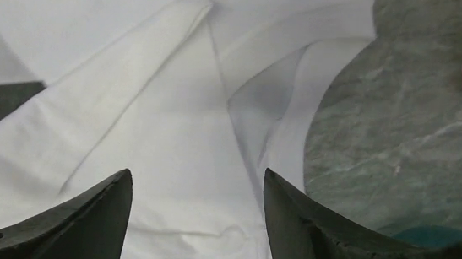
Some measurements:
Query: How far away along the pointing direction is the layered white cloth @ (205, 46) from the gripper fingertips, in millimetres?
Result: around 100 millimeters
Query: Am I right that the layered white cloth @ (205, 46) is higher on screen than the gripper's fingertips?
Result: yes
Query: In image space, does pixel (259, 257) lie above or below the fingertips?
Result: below
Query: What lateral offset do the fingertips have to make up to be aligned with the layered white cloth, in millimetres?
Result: 3 millimeters right
